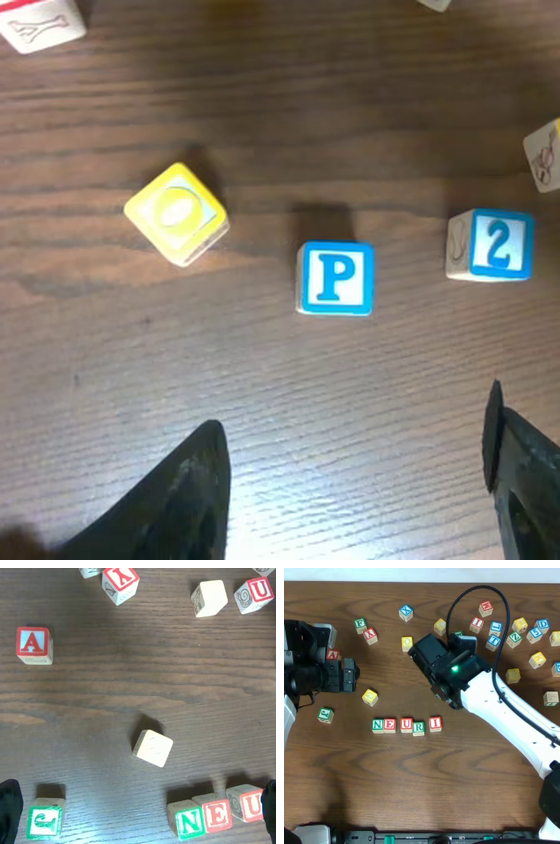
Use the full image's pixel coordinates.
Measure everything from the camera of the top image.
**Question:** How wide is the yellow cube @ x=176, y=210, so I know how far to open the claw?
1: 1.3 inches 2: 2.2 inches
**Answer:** 1

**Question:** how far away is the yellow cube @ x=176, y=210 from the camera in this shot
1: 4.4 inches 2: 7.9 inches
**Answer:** 2

